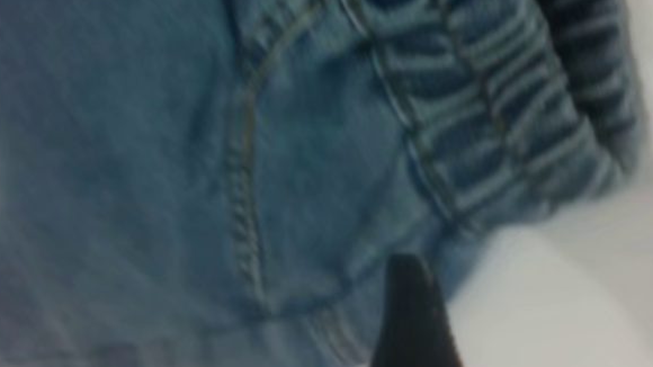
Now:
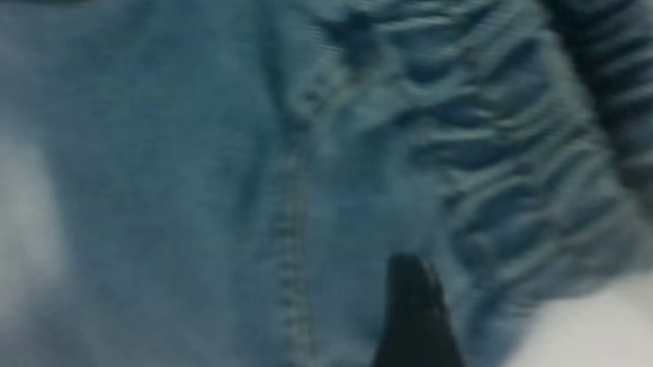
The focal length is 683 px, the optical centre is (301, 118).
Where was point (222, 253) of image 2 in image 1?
[166, 186]
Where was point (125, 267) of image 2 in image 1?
[62, 201]
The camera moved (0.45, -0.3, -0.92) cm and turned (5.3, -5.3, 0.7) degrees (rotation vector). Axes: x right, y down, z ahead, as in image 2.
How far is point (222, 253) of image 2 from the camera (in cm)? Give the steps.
Match in image 1: (166, 186)
Lens distortion: small
With the camera's turn undone = (166, 186) rotated by (-5.3, 5.3, -0.7) degrees = (231, 250)
Shift in x = 231 - 222 = 9 px, too small to triangulate
Depth: about 26.1 cm
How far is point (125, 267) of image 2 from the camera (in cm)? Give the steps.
Match in image 1: (62, 201)
Lens distortion: small
With the camera's turn undone = (62, 201) rotated by (-5.3, 5.3, -0.7) degrees = (129, 265)
Shift in x = 129 - 125 = 4 px, too small to triangulate
Depth: about 30.6 cm
